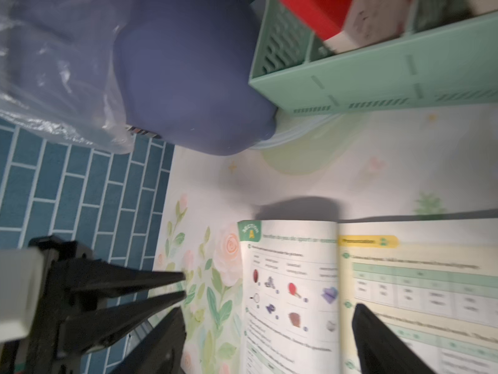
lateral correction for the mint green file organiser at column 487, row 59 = Right
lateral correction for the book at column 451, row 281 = Right
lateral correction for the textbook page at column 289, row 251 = Right
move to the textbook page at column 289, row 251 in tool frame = Right by 0.031 m / down by 0.074 m / forward by 0.121 m
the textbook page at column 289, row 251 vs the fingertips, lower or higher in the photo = Higher
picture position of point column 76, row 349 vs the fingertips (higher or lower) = Lower
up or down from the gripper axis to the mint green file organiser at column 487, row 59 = Up
